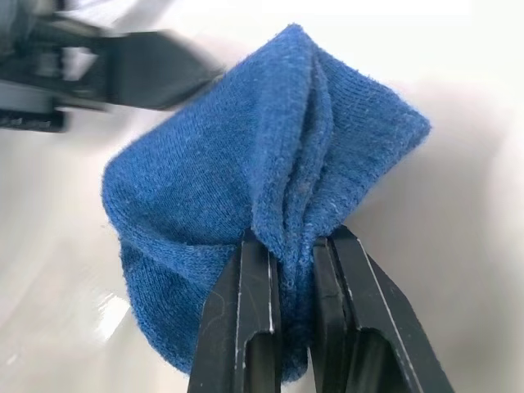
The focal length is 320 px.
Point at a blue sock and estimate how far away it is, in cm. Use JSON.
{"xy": [279, 151], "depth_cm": 7.7}
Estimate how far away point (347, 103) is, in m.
0.09
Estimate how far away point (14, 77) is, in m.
0.12
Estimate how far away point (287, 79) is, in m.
0.08
